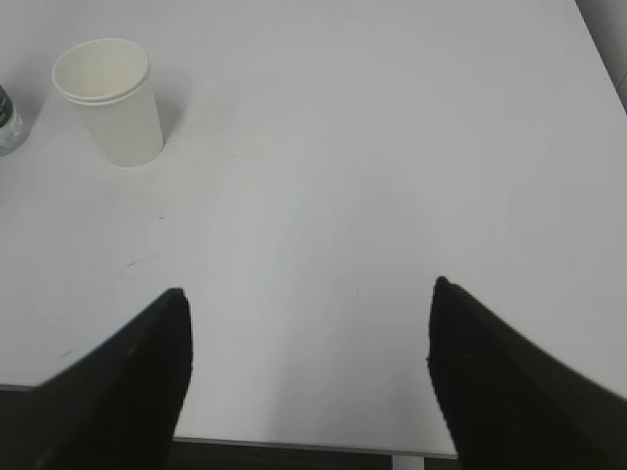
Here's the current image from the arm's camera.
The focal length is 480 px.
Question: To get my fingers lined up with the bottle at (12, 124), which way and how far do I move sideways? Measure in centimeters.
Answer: Should be 25.5 cm left.

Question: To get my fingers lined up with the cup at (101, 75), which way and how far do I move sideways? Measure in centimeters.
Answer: Should be 16.5 cm left.

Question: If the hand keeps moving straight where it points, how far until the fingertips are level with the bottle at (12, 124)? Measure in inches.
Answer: 12.9 in from the fingertips.

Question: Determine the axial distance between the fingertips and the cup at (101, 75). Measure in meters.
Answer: Around 0.312 m forward.

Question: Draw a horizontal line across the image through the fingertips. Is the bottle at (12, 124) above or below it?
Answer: The bottle at (12, 124) appears above the fingertips in the image.

